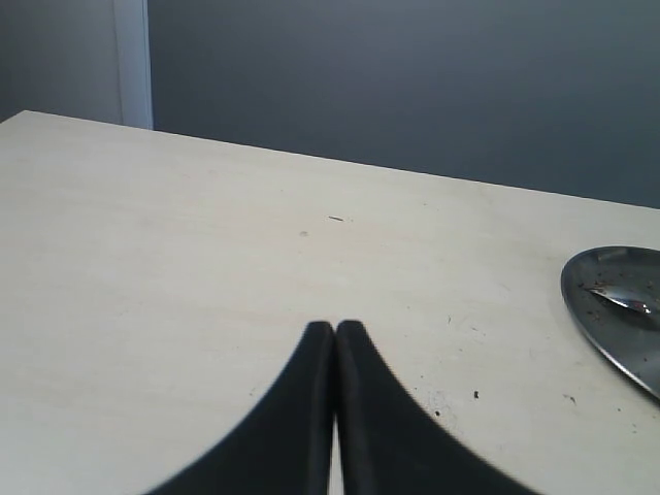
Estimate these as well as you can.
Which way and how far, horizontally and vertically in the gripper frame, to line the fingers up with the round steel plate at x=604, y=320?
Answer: right 25.2 cm and down 17.5 cm
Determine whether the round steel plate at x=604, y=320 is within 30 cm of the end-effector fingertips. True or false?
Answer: false
